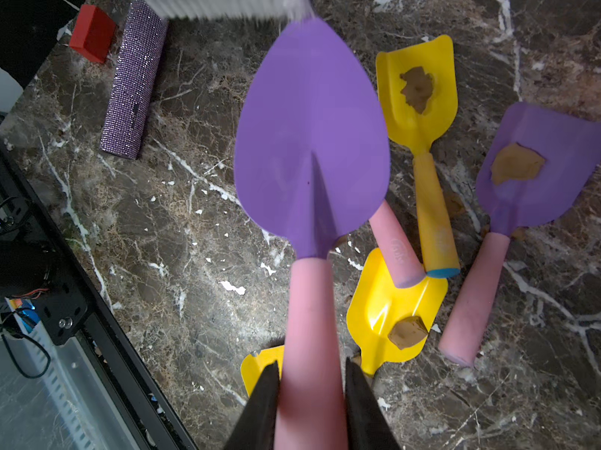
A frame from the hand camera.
What's the z-distance of the soil at [417, 90] from the camera in m? Just the number. -> 0.235
What's the z-distance of the purple trowel at [311, 128] from the camera in m? Just the number. -> 0.106
What's the z-distance of the point at [176, 324] from the camera in m? Just the number. -> 0.290
